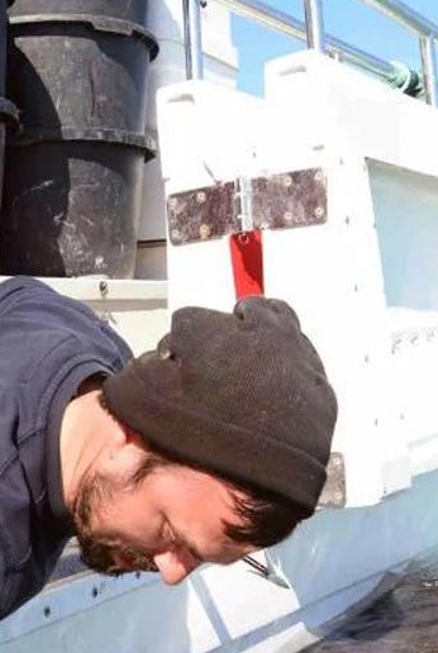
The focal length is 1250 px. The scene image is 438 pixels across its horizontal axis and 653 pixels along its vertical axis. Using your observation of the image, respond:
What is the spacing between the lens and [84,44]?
4.73 m

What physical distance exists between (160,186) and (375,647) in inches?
84.9

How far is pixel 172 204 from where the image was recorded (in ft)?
14.1

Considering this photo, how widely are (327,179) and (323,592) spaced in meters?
1.68

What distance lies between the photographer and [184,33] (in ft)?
17.1

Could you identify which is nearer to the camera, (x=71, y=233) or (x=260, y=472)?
(x=260, y=472)

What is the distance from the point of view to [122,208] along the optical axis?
15.7ft

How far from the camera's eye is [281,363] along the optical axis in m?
2.04

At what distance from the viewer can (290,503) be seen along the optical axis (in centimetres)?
203

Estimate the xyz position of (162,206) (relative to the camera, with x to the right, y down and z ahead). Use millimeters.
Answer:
(-236, -505, 5485)

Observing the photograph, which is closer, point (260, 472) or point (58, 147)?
point (260, 472)

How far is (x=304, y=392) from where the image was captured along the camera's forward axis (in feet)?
6.66

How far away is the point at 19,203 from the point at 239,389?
287 cm

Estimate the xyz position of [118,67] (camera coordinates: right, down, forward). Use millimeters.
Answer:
(-364, -943, 4790)

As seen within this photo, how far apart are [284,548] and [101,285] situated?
112cm

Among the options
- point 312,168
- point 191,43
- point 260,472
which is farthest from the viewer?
point 191,43

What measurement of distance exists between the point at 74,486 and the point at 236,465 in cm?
32

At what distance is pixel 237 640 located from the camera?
4209mm

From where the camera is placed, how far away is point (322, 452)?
6.70 feet

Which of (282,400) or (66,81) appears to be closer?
(282,400)

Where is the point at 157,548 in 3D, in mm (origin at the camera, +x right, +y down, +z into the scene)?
(-109, 391, 2202)

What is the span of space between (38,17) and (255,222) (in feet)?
4.04

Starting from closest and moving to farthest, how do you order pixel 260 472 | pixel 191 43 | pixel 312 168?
pixel 260 472 → pixel 312 168 → pixel 191 43
